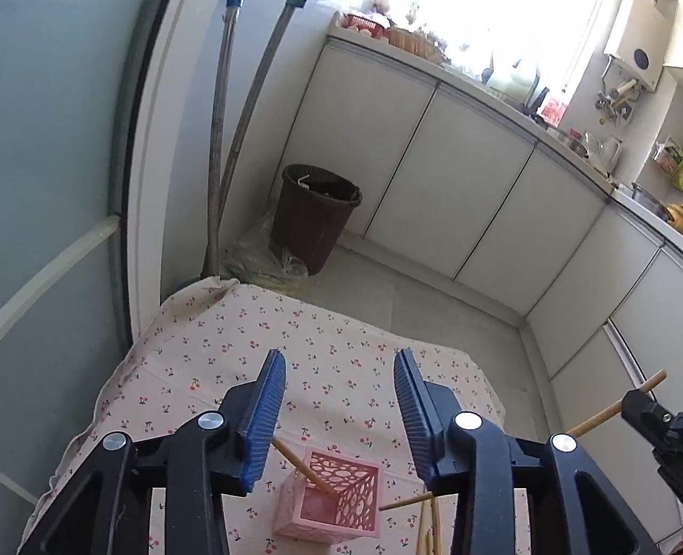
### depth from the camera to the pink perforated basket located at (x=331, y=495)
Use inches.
12.2 inches

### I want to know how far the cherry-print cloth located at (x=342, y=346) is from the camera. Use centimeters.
51.3 centimeters

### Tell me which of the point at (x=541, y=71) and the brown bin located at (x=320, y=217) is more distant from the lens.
The point at (x=541, y=71)

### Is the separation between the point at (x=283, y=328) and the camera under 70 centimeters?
Yes

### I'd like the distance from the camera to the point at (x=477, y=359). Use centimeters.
107.4 centimeters

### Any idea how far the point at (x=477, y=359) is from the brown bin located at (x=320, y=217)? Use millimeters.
725 millimeters

